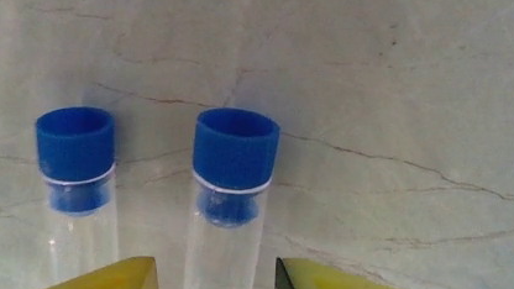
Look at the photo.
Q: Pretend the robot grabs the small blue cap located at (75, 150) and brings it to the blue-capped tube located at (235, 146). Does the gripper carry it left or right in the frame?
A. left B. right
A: B. right
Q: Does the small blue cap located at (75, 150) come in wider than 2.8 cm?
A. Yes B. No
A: B. No
